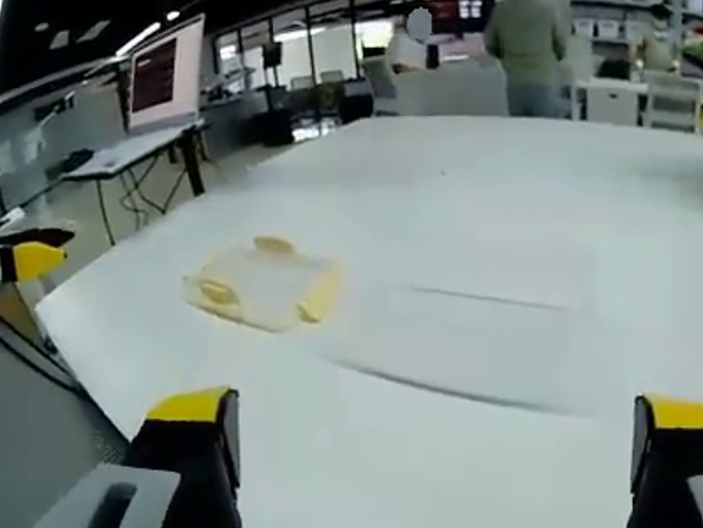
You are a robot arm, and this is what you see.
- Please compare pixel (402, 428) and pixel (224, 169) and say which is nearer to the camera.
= pixel (402, 428)
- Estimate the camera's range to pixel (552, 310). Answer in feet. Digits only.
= 0.9
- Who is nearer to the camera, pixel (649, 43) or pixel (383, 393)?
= pixel (383, 393)
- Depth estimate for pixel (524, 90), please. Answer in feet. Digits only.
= 7.0
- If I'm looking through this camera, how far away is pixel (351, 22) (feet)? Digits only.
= 16.5
